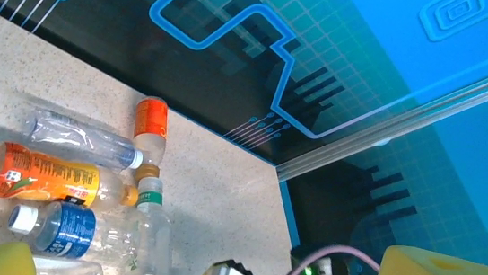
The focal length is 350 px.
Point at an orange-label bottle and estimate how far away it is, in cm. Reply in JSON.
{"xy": [22, 173], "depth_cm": 39.0}
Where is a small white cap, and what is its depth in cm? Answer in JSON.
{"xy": [138, 158], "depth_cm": 56.5}
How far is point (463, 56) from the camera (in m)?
0.713
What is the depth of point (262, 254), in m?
0.789
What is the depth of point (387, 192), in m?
0.860
